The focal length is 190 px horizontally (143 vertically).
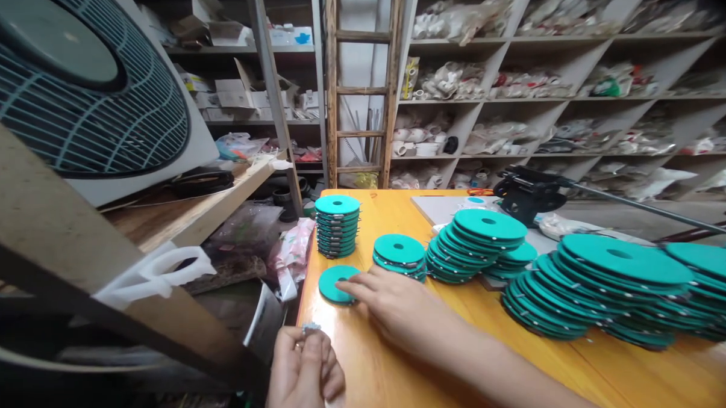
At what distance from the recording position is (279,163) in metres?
0.338

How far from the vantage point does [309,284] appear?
12.65 inches

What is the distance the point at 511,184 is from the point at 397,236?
1.219ft

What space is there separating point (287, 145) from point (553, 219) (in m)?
0.685

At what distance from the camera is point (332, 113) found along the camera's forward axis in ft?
3.318

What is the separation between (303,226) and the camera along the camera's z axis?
0.490 m

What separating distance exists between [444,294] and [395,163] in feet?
5.244

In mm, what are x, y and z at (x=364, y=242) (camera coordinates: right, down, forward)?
(1, 114, 431)

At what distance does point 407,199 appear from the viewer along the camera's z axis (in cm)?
66.4

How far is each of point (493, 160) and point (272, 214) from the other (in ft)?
6.605

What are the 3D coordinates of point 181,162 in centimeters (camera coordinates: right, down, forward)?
(-25.8, -7.8, 23.6)

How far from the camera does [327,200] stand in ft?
1.117

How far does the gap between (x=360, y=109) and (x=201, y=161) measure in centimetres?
127.8

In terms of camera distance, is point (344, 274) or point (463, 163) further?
point (463, 163)

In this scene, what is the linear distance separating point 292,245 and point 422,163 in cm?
151.5

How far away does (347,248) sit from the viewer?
14.83 inches

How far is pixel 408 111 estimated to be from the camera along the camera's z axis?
129.7 centimetres

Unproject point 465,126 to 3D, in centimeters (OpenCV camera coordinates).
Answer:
(66.2, -67.4, 136.7)

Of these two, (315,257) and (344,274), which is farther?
(315,257)

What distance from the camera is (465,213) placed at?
0.982 feet

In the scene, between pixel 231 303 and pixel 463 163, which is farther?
pixel 463 163
